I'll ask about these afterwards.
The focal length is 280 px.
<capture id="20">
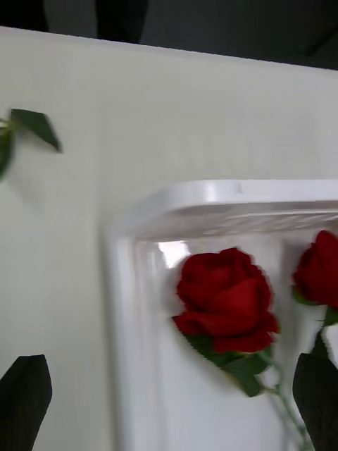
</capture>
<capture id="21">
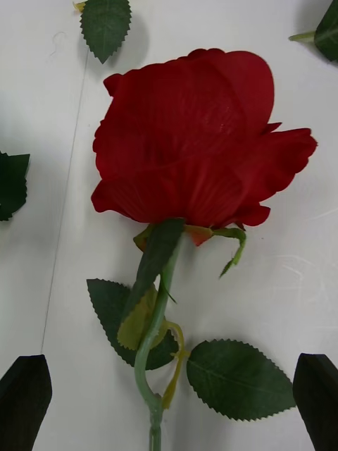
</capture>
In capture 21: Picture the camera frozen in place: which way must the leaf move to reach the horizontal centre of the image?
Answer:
Left.
